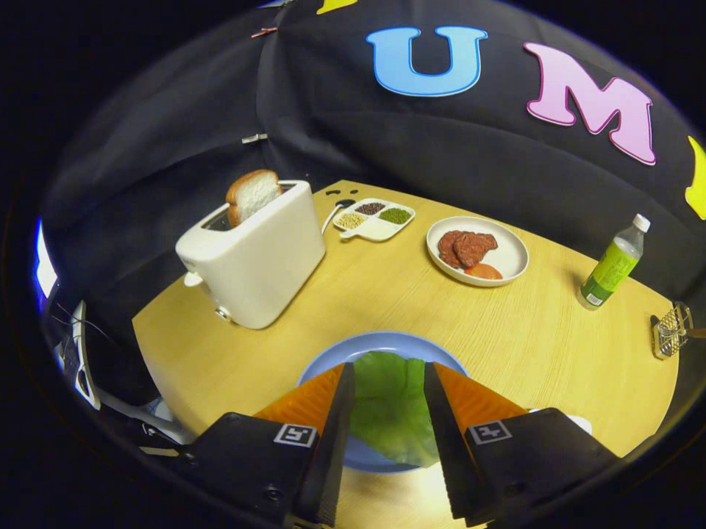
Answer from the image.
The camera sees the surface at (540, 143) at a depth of 0.338 m.
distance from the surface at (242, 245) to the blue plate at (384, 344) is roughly 0.221 m
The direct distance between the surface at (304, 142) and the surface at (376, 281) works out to 0.735 m.
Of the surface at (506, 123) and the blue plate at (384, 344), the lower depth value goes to the blue plate at (384, 344).
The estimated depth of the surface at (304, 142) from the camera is 0.802 m.
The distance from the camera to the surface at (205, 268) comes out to 0.247 m.
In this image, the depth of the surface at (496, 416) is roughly 0.066 m.
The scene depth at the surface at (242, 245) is 0.267 m.
